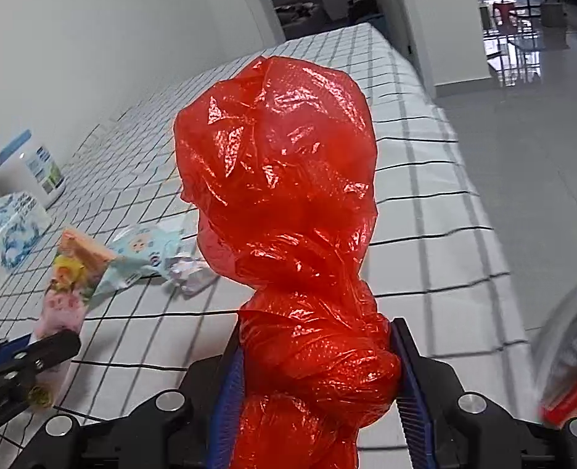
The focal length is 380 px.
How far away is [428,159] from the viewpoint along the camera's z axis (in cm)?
31.3

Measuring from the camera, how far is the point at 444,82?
2.068 metres

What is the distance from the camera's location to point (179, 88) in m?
1.024

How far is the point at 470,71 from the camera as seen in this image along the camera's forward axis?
1.992 m

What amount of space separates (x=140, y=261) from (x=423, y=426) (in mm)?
291

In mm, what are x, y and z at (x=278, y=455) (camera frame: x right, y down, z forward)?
(-3, 58, 88)

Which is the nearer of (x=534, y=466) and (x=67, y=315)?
(x=534, y=466)

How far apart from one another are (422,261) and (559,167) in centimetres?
150.5

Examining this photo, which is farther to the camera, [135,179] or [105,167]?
[105,167]

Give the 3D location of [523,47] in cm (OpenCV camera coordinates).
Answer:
(188.9, -156.6, 240.6)

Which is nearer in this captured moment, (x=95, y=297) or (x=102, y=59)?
(x=95, y=297)

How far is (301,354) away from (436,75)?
93.31 inches

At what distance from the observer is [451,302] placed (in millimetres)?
199

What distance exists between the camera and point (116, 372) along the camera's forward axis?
252 millimetres

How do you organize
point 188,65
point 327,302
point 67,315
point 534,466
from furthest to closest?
point 188,65 > point 67,315 > point 327,302 > point 534,466

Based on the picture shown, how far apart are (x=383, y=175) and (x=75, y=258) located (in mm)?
249

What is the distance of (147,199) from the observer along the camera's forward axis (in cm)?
46.7

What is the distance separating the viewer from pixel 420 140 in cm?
34.1

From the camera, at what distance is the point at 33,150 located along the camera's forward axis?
625 mm

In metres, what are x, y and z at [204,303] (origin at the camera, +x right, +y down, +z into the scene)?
(-0.063, 0.051, 0.276)

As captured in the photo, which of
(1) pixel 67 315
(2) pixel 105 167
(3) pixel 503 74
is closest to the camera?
(1) pixel 67 315

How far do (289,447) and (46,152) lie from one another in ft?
2.605

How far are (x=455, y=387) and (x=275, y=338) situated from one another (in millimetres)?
47
